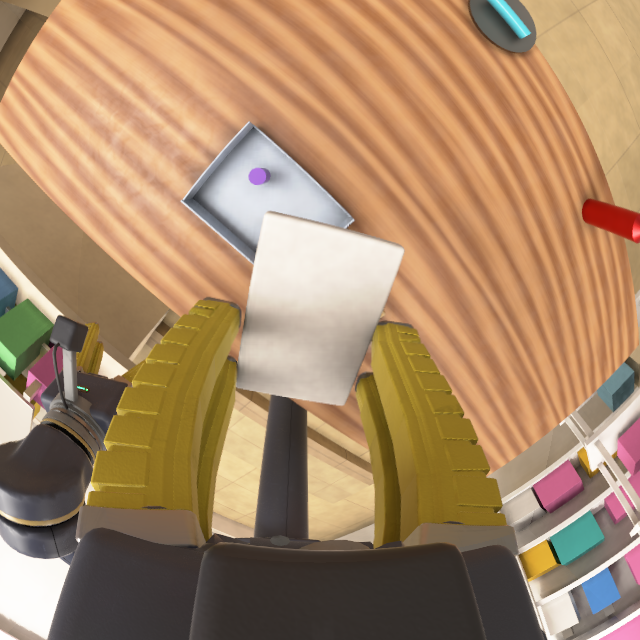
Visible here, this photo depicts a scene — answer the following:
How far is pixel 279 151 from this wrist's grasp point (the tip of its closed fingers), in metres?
0.405

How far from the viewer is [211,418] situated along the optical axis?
11.1cm

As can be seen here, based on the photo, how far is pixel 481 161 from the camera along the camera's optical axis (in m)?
0.443

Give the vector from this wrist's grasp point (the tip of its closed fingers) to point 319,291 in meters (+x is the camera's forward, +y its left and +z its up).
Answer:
(-0.015, -0.008, 0.029)

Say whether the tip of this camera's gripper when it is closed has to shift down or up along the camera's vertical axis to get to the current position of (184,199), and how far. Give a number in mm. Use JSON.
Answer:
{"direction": "up", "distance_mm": 204}

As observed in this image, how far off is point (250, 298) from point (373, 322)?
0.183ft

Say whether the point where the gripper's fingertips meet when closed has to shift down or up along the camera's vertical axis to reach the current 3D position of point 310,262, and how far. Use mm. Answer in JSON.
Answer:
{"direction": "up", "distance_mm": 40}

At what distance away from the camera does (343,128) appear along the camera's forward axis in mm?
422

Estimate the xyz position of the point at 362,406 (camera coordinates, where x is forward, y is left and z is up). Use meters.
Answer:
(0.144, -0.020, -0.042)

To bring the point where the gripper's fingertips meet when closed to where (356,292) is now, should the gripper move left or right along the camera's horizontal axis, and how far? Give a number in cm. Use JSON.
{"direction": "right", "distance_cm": 2.4}

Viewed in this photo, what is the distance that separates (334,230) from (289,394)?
0.086m

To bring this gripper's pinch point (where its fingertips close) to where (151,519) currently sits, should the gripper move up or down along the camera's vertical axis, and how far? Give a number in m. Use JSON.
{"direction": "down", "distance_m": 0.020}

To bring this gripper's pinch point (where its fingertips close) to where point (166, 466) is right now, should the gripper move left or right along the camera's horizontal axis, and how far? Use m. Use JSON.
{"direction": "left", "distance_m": 0.026}

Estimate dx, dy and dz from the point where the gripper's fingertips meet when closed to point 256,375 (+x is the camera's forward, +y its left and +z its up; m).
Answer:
(0.004, 0.023, -0.010)

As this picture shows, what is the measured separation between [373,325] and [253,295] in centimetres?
5.5

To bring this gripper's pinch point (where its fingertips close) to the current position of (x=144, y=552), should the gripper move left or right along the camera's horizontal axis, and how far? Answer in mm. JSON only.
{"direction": "left", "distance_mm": 21}

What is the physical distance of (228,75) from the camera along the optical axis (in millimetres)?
369

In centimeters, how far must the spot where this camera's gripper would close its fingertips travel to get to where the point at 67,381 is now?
21.4

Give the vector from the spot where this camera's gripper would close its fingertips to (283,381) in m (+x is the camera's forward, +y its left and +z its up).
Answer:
(0.006, 0.010, -0.014)

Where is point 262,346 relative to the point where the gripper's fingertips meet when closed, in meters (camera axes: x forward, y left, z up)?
(-0.004, 0.018, 0.005)
